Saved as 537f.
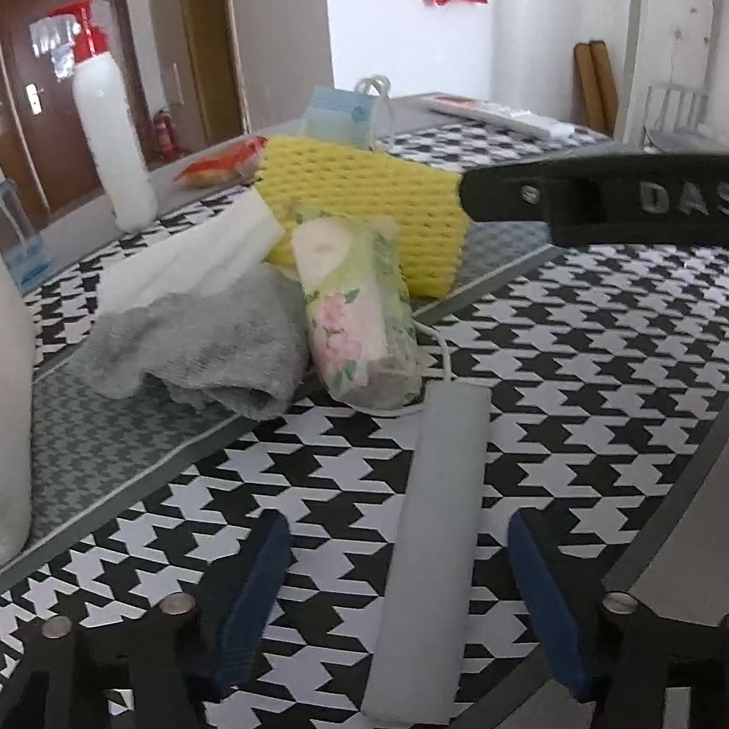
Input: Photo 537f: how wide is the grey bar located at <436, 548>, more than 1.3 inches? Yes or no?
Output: no
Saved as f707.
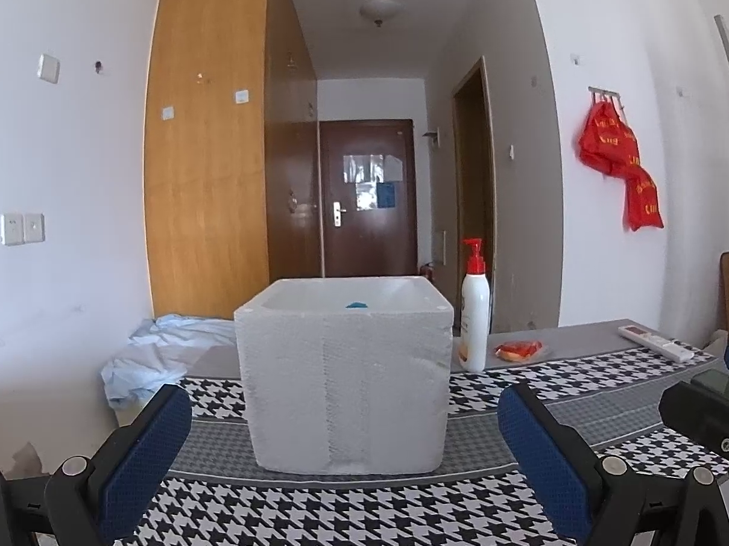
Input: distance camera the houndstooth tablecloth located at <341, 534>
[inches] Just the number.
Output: 9.4
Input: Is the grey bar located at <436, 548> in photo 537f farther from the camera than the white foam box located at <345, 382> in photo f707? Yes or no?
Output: no
